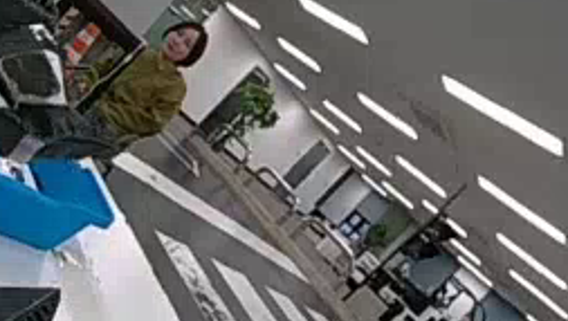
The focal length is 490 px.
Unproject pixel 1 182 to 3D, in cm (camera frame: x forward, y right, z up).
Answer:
(41.1, -25.3, -2.0)

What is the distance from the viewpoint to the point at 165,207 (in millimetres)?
4185

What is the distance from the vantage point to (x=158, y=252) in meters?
3.159

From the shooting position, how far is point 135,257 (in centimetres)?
69.5

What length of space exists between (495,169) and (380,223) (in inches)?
109.45

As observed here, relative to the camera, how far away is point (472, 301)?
29.768 feet

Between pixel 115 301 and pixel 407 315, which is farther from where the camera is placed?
pixel 407 315

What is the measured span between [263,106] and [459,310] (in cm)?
505.1

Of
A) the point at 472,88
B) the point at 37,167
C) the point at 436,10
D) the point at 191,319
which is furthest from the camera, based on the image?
the point at 472,88

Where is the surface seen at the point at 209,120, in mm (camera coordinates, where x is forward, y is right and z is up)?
(7827, -1219, 657)

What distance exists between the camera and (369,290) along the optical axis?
23.789 feet

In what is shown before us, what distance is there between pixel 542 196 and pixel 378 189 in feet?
10.470

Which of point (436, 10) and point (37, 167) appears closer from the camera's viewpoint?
point (37, 167)

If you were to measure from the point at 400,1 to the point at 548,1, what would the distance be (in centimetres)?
149.7

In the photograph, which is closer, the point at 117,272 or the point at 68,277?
the point at 68,277

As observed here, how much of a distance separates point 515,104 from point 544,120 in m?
0.253

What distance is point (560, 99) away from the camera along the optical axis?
373.5cm

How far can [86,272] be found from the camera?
54.5cm

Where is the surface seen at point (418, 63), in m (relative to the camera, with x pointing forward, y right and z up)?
(5.055, 1.337, 0.976)

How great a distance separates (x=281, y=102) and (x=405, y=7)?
3.931 meters

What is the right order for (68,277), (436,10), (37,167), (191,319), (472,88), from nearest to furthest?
(68,277) < (37,167) < (191,319) < (436,10) < (472,88)

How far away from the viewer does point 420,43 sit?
464.6 centimetres

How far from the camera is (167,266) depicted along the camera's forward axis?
10.122 ft
